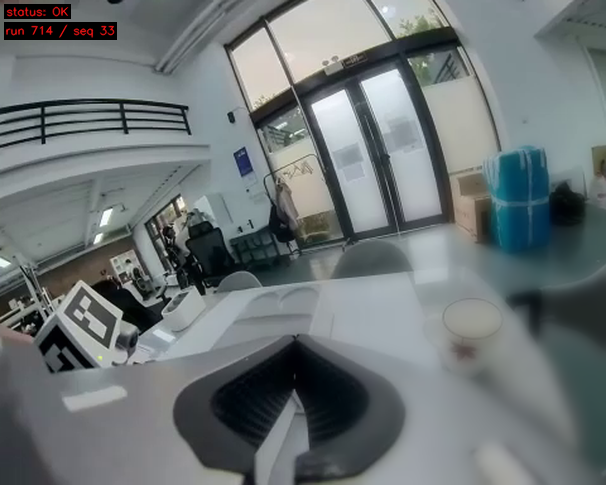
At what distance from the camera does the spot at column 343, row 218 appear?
287 cm
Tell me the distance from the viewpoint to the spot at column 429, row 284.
40 cm
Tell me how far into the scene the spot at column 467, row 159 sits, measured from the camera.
192 cm
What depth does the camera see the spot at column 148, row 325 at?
138 cm
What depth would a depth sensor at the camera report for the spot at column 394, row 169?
238 cm
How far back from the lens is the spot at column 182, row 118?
287 cm
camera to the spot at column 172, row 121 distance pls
268 cm
